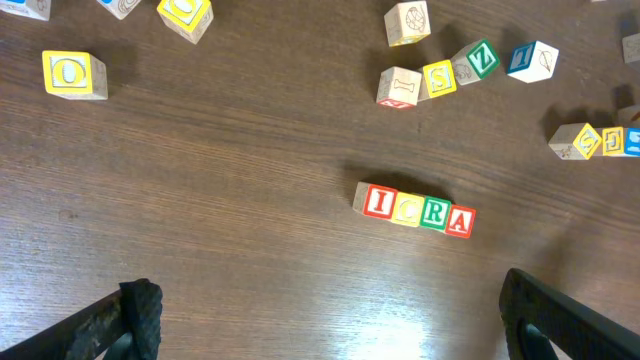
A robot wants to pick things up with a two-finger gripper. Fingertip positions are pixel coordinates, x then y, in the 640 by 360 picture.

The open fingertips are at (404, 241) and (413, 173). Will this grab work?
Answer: Yes

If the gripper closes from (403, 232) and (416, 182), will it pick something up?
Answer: Yes

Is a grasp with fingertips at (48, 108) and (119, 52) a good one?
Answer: Yes

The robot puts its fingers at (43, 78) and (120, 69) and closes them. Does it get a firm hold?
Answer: Yes

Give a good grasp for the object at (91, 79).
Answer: [[73, 31], [93, 127]]

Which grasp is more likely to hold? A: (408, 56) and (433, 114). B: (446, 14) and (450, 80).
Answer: A

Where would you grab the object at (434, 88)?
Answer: [[406, 61], [413, 118]]

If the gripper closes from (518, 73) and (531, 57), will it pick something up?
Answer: No

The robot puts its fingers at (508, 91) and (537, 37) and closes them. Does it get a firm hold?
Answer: Yes

